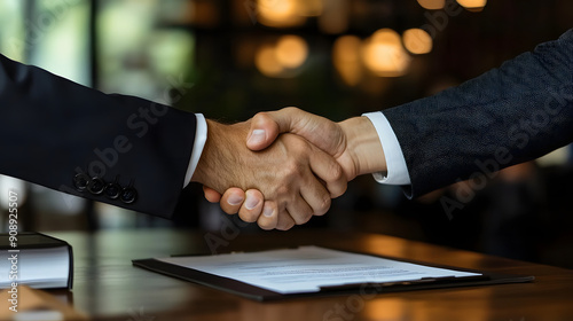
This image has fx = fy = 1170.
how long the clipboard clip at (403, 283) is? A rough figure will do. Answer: 6 inches
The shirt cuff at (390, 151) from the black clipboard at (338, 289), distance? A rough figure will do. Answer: 16 inches
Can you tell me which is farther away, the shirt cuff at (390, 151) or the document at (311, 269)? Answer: the shirt cuff
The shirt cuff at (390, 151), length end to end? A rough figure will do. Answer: 4 inches
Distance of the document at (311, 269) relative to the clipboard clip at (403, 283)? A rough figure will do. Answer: 5 inches
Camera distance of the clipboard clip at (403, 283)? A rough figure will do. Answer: 44 inches
